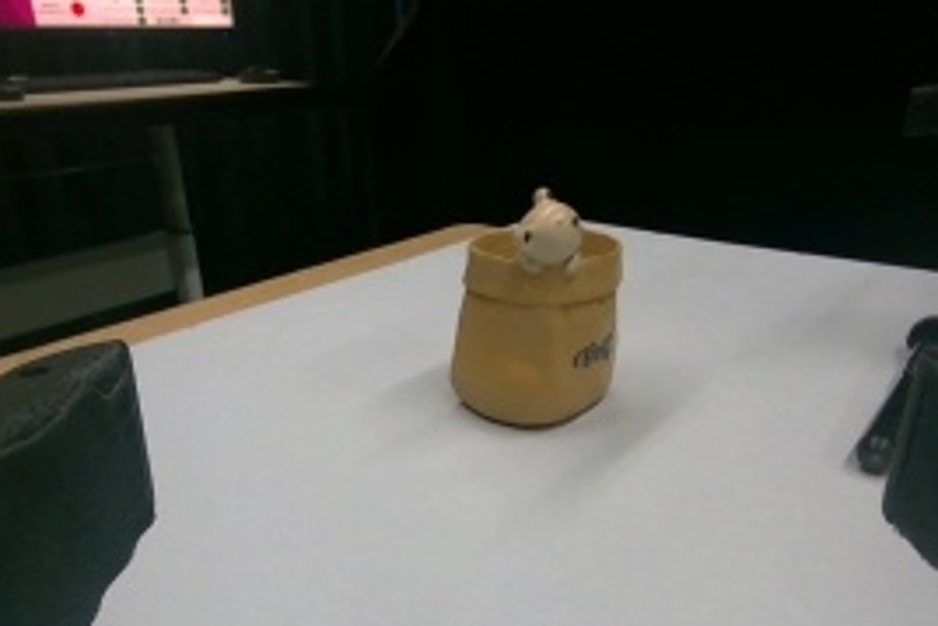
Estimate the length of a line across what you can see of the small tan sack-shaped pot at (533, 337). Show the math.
True span ≈ 7.2 cm
Edges: (528, 426), (541, 269)
Span in the image = √((541 − 528)² + (426 − 269)²) = 158 px
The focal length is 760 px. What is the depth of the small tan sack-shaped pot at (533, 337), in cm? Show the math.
Depth = focal length × true span ÷ span in the image = 760 × 7.2 ÷ 158 = 34.6 cm
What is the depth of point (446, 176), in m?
1.370
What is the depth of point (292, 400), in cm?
39.0
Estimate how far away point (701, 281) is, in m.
0.576
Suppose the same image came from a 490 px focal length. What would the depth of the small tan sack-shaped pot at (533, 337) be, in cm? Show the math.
Depth = focal length × true span ÷ span in the image = 490 × 7.2 ÷ 158 = 22.3 cm
